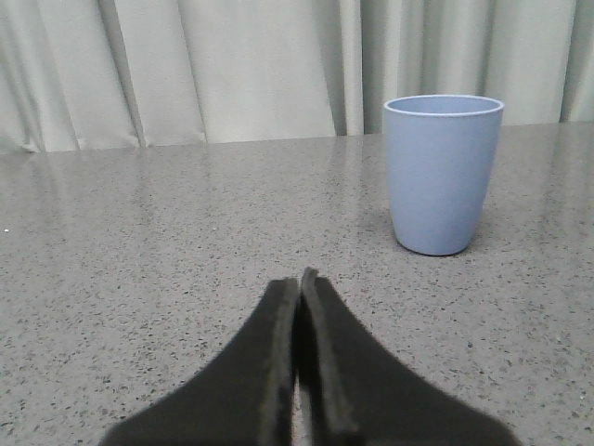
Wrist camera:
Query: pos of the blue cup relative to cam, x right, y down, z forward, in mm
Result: (94, -20, 295)
